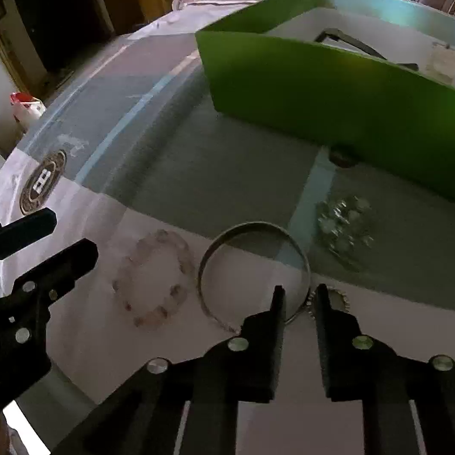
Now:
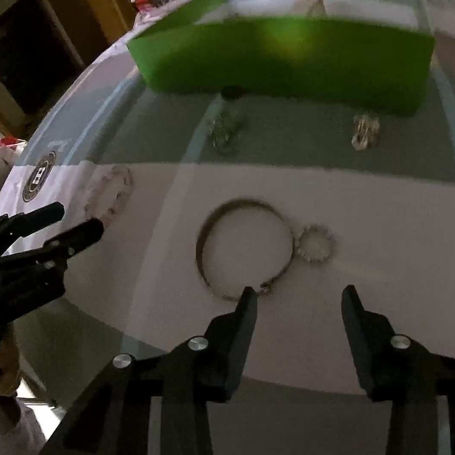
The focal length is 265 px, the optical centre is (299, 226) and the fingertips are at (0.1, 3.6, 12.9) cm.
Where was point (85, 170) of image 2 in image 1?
[110, 212]
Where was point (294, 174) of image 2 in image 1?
[437, 317]
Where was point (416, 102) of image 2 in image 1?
out of view
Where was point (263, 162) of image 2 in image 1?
[402, 294]
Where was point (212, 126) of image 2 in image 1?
[333, 220]
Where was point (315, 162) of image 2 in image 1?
[454, 300]
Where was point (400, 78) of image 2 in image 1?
out of view
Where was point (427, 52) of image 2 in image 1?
out of view
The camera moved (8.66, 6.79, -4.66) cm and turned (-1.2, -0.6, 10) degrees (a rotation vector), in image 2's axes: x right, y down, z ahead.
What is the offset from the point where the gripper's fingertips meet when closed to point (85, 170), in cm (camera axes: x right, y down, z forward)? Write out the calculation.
Match in image 1: (110, 212)
Lens distortion: too large to triangulate
Estimated depth ≈ 20.3 cm
Right of the camera ≈ -22.2 cm
Down from the camera ≈ -5.8 cm
From the fingertips = (right, down, depth) - fingertips = (-22.2, -5.8, 20.3) - (0.1, 3.6, 12.9) = (-22.3, -9.4, 7.4) cm
Between the fingers? no
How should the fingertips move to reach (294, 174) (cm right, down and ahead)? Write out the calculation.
Match in image 1: (437, 317)
Lens distortion: too large to triangulate
Estimated depth ≈ 17.3 cm
Right of the camera = (x - centre x) × depth / focal length = (294 - 299) × 17.3 / 265 = -0.3 cm
Down from the camera = (y - centre y) × depth / focal length = (174 - 226) × 17.3 / 265 = -3.4 cm
From the fingertips = (right, down, depth) - fingertips = (-0.3, -3.4, 17.3) - (0.1, 3.6, 12.9) = (-0.4, -7.0, 4.4) cm
Between the fingers? no
